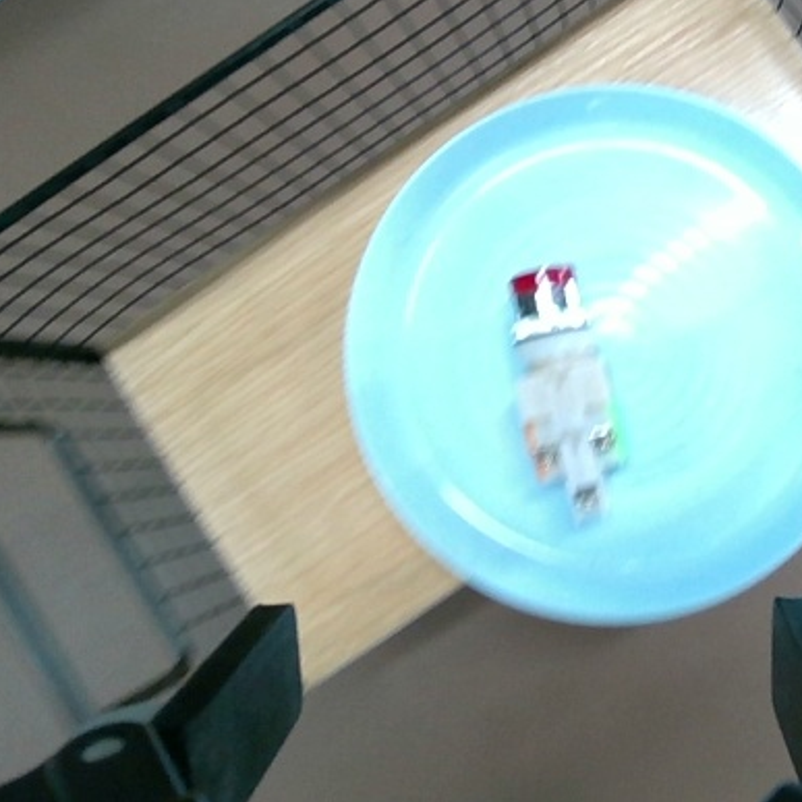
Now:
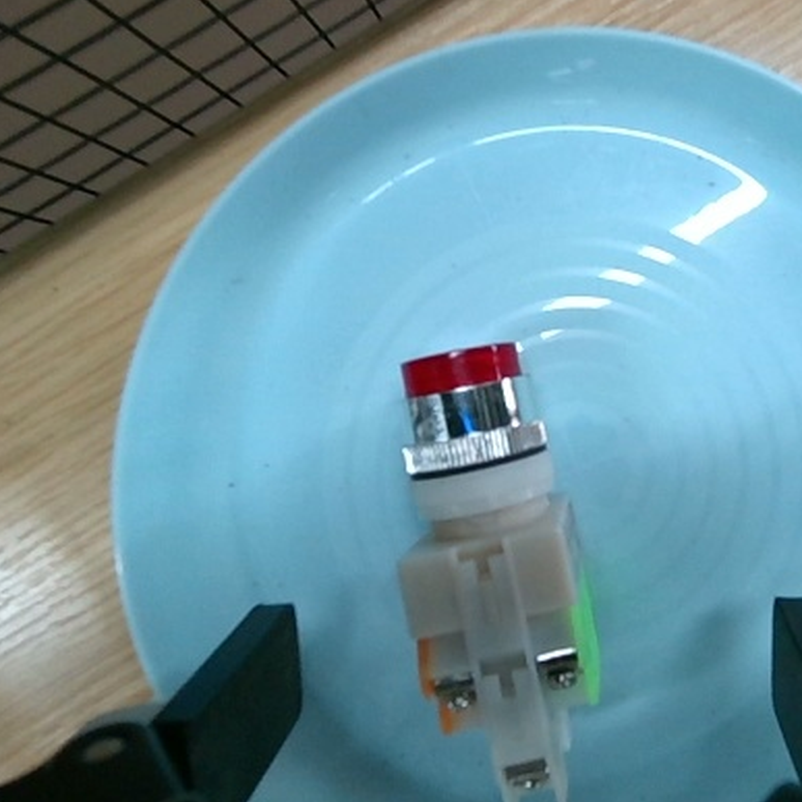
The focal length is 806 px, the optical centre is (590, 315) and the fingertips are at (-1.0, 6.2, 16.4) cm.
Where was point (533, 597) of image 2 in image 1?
[586, 400]
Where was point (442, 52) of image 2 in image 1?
[525, 101]
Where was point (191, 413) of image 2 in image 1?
[385, 316]
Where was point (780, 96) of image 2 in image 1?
[724, 120]
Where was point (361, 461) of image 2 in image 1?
[484, 341]
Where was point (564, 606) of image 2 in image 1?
[603, 405]
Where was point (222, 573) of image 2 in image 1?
[407, 406]
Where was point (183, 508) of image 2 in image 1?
[384, 372]
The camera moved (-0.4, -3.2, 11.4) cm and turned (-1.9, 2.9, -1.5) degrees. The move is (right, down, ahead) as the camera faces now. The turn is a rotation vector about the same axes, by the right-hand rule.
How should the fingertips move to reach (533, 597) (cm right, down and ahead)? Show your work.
Match in image 1: (586, 400)
Lens distortion: small
Without the rotation = (586, 400) rotated by (1.9, -2.9, 1.5) degrees = (543, 373)
Disparity in y = 373 - 597 = -224 px
Pixels from centre = 373 - 315 = 58 px
Depth = (focal length * move down - pixels from centre * move ahead) / disparity = (806 * (-3.2) - 58 * 11.4) / (-224) = (-2579.2 - 661.2) / (-224) = -3240.4 / (-224) = 14.5 cm
Right of the camera = (x - centre x) * depth / focal length = (533 - 590) * 14.5 / 806 = -1.0 cm
Down from the camera = (y - centre y) * depth / focal length = (597 - 315) * 14.5 / 806 = 5.1 cm
From the fingertips = (right, down, depth) - fingertips = (-1.0, 5.1, 14.5) - (-1.0, 6.2, 16.4) = (0.0, -1.1, -1.9) cm
Between the fingers? maybe
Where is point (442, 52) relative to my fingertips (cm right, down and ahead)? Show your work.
Match in image 1: (525, 101)
Lens distortion: small
Without the rotation = (525, 101) rotated by (1.9, -2.9, 1.5) degrees = (489, 69)
Disparity in x = 489 - 442 = 47 px
Pixels from centre = 489 - 590 = -101 px
Depth = (focal length * move right - pixels from centre * move ahead) / disparity = (806 * (-0.4) - (-101) * 11.4) / 47 = (-322.4 - (-1151.4)) / 47 = 829 / 47 = 17.6 cm
Right of the camera = (x - centre x) * depth / focal length = (442 - 590) * 17.6 / 806 = -3.2 cm
Down from the camera = (y - centre y) * depth / focal length = (52 - 315) * 17.6 / 806 = -5.7 cm
From the fingertips = (right, down, depth) - fingertips = (-3.2, -5.7, 17.6) - (-1.0, 6.2, 16.4) = (-2.2, -11.9, 1.2) cm
Between the fingers? no
